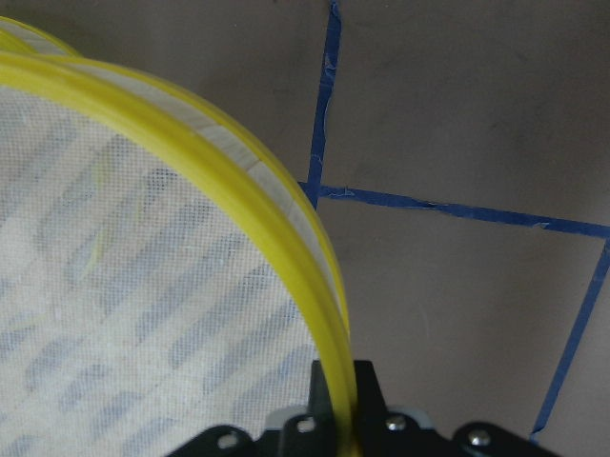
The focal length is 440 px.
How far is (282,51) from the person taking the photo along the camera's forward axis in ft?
1.012

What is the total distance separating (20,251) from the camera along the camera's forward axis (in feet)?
0.495

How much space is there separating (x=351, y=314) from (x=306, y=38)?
217mm

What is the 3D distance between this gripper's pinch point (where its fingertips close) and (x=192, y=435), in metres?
0.059

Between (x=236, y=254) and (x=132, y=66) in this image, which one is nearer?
(x=236, y=254)

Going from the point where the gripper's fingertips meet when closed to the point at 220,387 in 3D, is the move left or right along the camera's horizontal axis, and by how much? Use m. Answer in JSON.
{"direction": "left", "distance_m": 0.043}

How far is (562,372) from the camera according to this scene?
381 millimetres

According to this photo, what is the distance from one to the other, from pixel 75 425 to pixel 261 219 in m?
0.126

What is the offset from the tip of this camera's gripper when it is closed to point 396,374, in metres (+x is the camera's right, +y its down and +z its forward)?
(0.067, 0.070, 0.228)

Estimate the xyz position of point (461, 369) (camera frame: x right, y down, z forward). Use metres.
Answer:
(0.134, 0.123, 0.384)

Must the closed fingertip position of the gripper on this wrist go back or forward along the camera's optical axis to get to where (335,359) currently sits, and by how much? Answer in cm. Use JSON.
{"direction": "back", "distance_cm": 4.2}

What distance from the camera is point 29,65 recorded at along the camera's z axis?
105 millimetres

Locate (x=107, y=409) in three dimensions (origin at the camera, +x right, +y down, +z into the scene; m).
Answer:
(-0.075, 0.068, 0.166)

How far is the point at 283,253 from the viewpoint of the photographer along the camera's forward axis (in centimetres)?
11.0

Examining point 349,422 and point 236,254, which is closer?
point 349,422

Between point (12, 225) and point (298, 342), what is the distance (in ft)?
0.341

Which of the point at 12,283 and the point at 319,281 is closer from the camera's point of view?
the point at 319,281

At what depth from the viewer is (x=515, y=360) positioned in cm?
37.9

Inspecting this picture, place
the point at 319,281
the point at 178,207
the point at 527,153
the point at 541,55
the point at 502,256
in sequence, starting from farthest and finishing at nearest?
the point at 502,256
the point at 527,153
the point at 541,55
the point at 178,207
the point at 319,281

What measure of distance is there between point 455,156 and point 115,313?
257 millimetres

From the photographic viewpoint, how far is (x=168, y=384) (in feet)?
0.530

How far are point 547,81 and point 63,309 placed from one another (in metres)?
0.322

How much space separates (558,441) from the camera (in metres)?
0.405

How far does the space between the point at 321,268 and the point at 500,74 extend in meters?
0.255

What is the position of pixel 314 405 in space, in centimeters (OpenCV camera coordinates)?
(0.2, 5.0, 12.6)

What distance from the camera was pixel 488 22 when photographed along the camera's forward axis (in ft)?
0.973

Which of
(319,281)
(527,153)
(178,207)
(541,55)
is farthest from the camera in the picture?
(527,153)
